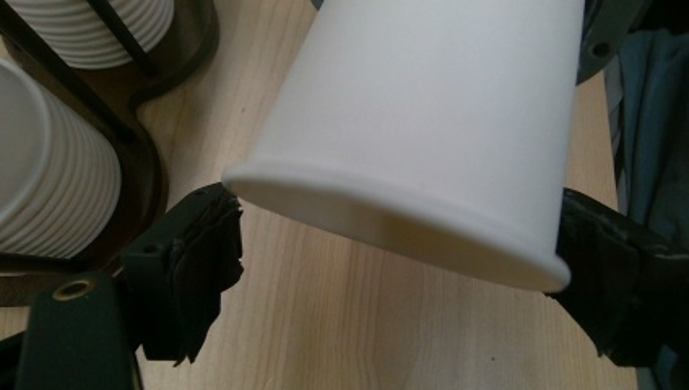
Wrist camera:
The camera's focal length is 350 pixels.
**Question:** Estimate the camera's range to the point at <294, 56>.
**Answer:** From the lens, the point at <294, 56> is about 20.9 cm away.

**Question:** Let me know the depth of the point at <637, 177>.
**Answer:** The camera sees the point at <637, 177> at a depth of 22.6 cm.

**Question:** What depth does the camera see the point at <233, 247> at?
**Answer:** In camera coordinates, the point at <233, 247> has a depth of 8.6 cm.

